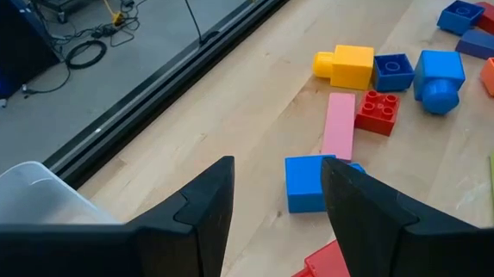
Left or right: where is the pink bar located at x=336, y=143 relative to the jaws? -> right
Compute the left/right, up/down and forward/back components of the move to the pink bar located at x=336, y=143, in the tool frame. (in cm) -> right 6cm, down 4cm, forward 12cm
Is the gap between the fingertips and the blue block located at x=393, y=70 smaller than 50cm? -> yes
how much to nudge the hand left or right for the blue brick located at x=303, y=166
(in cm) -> right 3cm
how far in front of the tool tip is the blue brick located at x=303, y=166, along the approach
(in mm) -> 85mm
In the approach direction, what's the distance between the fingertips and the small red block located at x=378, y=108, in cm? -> 14cm
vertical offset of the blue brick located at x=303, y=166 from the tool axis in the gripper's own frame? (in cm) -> down 4cm
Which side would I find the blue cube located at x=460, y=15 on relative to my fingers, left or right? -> right
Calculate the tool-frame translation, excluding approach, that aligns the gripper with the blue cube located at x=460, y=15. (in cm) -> right 22cm, up 7cm
